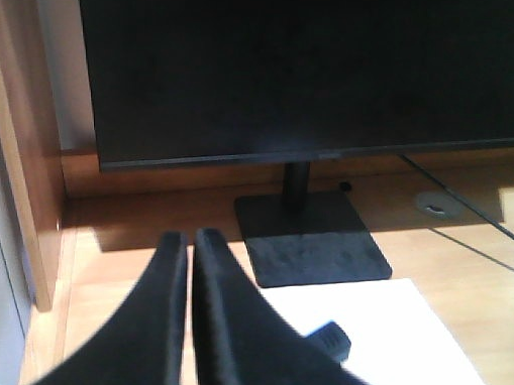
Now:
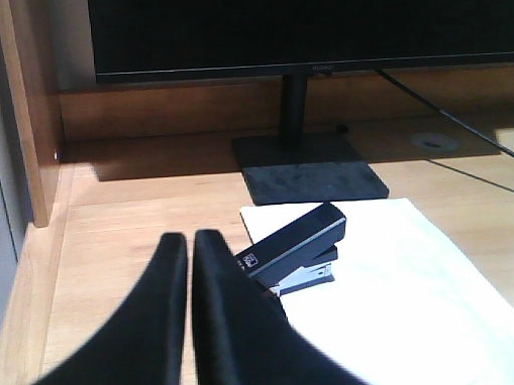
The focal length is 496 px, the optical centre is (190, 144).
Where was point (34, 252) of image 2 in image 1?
[38, 344]
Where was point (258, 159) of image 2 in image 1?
[261, 228]
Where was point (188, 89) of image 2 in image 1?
hidden
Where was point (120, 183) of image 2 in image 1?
[123, 255]
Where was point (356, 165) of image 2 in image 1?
[360, 237]
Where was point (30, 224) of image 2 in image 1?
[33, 308]
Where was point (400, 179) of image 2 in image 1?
[403, 254]
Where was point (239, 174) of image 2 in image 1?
[243, 245]
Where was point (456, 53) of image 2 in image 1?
[464, 140]
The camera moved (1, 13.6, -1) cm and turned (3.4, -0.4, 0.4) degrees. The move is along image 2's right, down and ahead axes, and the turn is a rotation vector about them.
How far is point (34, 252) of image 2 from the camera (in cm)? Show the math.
Same point in image 1: (38, 344)
Lens distortion: small
With the camera's turn undone = (38, 344) rotated by (-3.4, 0.4, -0.4) degrees = (39, 380)
Disparity in y = 380 - 252 = 128 px
Pixels from centre = 380 - 144 = 236 px
Depth = (focal length × move down - pixels from centre × move ahead) / disparity = (496 × 13.6 - 236 × (-1)) / 128 = (6745.6 - (-236)) / 128 = 6981.6 / 128 = 54.5 cm
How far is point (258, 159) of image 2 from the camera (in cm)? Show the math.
Same point in image 1: (261, 228)
Lens distortion: small
With the camera's turn undone = (261, 228) rotated by (-3.4, 0.4, -0.4) degrees = (266, 258)
Disparity in y = 258 - 159 = 99 px
Pixels from centre = 258 - 144 = 114 px
Depth = (focal length × move down - pixels from centre × move ahead) / disparity = (496 × 13.6 - 114 × (-1)) / 99 = (6745.6 - (-114)) / 99 = 6859.6 / 99 = 69.3 cm
